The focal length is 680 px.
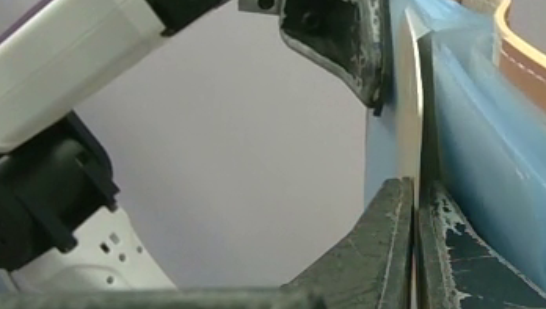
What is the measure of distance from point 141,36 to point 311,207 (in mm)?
466

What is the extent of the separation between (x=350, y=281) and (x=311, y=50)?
146 mm

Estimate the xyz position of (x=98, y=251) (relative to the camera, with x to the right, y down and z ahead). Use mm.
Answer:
(-116, 65, 518)

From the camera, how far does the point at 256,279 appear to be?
2.834 ft

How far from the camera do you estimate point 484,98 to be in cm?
10.6

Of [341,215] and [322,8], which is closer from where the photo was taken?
[322,8]

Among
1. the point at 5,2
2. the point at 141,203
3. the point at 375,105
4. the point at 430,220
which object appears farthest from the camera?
the point at 141,203

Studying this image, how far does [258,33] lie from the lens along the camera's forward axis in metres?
0.740

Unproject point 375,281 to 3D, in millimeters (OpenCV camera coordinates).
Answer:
(13, 16, 87)

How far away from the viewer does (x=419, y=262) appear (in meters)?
0.103

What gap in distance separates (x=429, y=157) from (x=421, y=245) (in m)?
0.026

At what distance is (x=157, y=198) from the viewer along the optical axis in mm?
818

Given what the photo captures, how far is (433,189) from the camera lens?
12.6cm

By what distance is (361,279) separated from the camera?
3.48 inches

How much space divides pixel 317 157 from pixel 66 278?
353mm

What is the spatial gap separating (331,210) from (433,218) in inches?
28.31

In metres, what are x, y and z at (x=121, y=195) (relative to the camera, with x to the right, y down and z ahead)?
(-0.161, 0.042, 0.817)

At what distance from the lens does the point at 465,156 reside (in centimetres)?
11.4

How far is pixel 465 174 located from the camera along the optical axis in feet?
0.380

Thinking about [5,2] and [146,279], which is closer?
[146,279]

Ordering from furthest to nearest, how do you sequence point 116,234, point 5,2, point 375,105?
point 5,2 → point 116,234 → point 375,105
